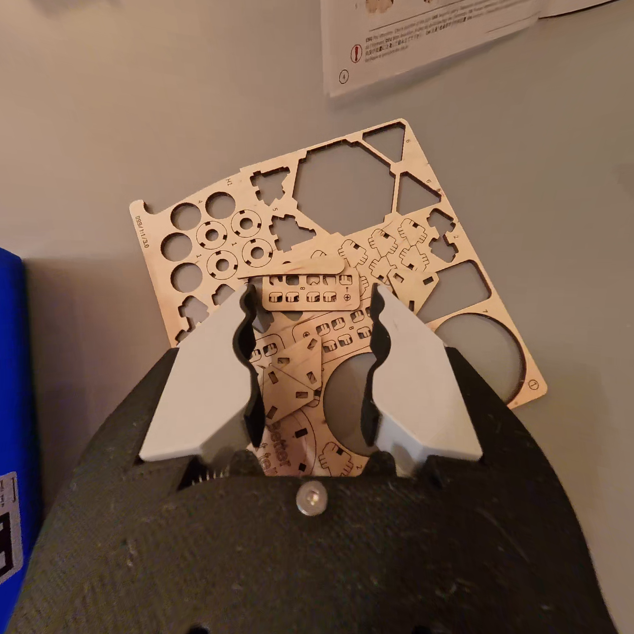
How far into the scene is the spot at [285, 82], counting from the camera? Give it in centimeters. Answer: Close to 17.9 cm.
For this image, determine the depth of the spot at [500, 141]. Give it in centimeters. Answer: About 17.5 cm from the camera.
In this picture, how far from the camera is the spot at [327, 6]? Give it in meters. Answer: Close to 0.130 m.
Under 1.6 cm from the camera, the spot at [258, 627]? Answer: no
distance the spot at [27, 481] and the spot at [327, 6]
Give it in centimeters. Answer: I get 27.0 cm.
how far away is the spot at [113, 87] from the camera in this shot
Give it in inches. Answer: The camera is 6.9 in from the spot at [113, 87].
